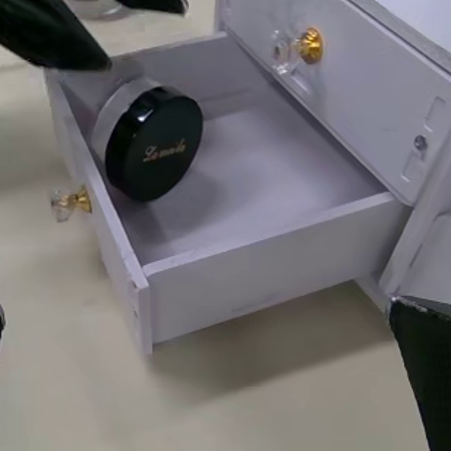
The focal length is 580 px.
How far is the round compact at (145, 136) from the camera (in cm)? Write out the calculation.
Real size ≈ 5.1 cm
Opposite edges: (118, 187), (172, 88)
Apparent size = √((172 - 118)² + (187 - 88)²) = 113 px
Distance = focal length · real size / apparent size = 580 · 5.1 / 113 = 26.2 cm
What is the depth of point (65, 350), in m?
0.257
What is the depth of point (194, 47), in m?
0.309
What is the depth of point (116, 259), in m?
0.241
